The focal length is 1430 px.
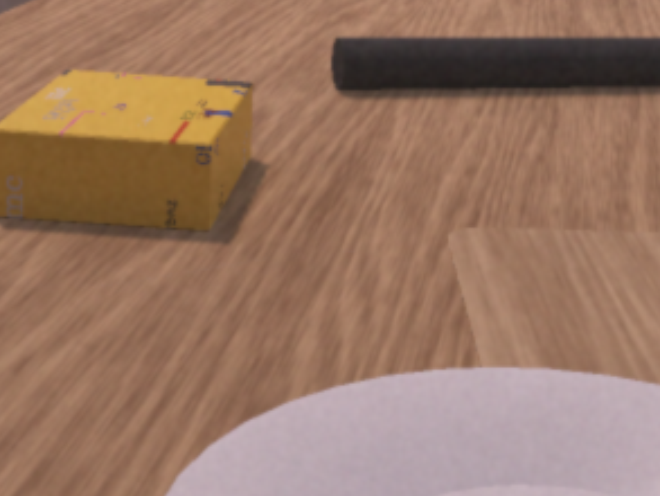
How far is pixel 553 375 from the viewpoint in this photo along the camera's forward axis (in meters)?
0.345

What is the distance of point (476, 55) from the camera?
682mm

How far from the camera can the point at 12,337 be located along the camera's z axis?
1.313 feet

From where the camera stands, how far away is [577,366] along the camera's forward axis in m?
0.391

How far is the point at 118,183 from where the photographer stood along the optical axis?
19.01 inches

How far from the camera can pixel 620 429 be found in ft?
1.083

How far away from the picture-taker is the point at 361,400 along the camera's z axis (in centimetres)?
33.2

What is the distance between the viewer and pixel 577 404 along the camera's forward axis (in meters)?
0.337

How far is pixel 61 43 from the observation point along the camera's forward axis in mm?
754

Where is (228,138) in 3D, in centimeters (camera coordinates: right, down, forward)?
(-3.6, -3.9, 51.1)
